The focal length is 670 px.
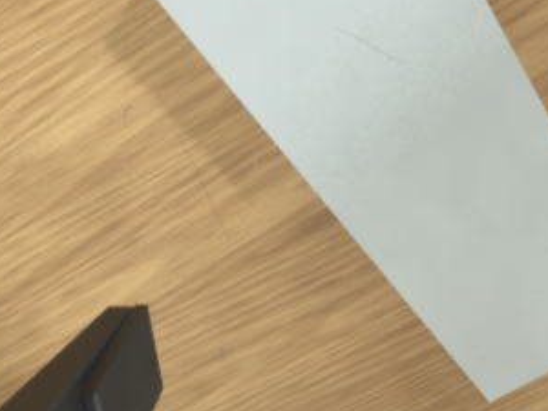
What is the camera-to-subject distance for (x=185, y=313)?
0.19 m

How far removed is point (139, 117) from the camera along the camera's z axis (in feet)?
0.53

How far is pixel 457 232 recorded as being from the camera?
0.13 meters

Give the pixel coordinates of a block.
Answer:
(402, 101)

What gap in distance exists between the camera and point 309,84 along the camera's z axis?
118mm

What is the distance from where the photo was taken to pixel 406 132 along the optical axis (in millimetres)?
122

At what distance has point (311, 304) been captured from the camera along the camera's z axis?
0.615ft
